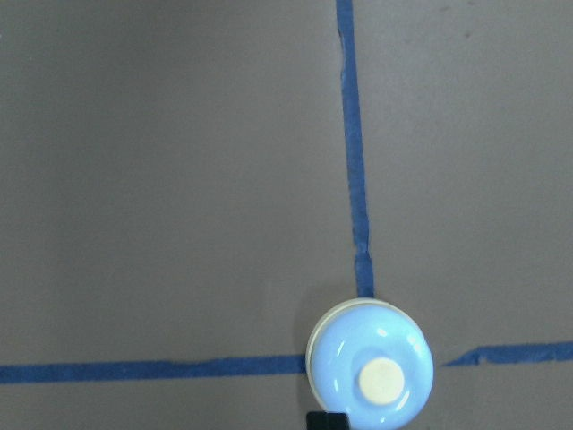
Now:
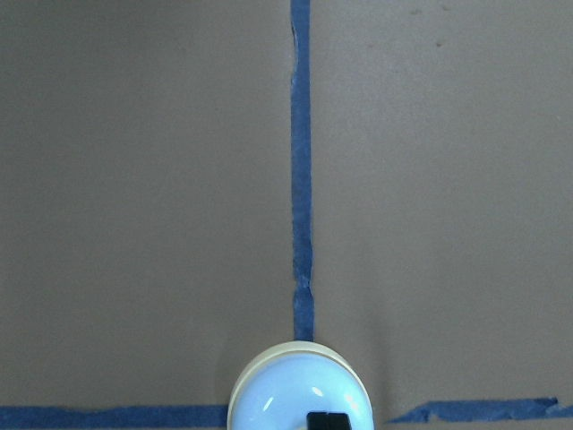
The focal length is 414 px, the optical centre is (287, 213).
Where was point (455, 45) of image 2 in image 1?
[482, 35]
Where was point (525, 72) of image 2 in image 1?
[547, 54]
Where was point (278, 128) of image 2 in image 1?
[332, 118]
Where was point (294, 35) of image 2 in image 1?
[340, 37]
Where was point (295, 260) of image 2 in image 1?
[354, 229]
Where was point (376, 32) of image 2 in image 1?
[411, 29]
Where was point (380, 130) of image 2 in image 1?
[421, 114]
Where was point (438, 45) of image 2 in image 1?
[467, 36]
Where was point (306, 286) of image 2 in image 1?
[365, 251]
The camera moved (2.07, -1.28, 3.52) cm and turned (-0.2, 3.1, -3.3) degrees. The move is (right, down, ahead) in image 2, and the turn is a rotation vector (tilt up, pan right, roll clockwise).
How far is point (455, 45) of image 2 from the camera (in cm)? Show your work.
Match in image 1: (482, 35)
Lens distortion: small
Without the rotation = (482, 35) rotated by (0.2, -3.1, 3.3) degrees = (465, 48)
Parallax in x = 465 - 455 = 10 px
Pixels from centre = 465 - 287 = 178 px
Depth = (focal length * move right - pixels from centre * move ahead) / parallax = (414 * 2.07 - 178 * 3.52) / 10 = (856.98 - 626.56) / 10 = 230.42 / 10 = 23.0 cm
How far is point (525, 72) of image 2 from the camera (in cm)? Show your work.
Match in image 1: (547, 54)
Lens distortion: small
Without the rotation = (547, 54) rotated by (0.2, -3.1, 3.3) degrees = (525, 72)
Parallax in x = 525 - 525 = 0 px, too small to triangulate
Depth by eye ~ 22.3 cm
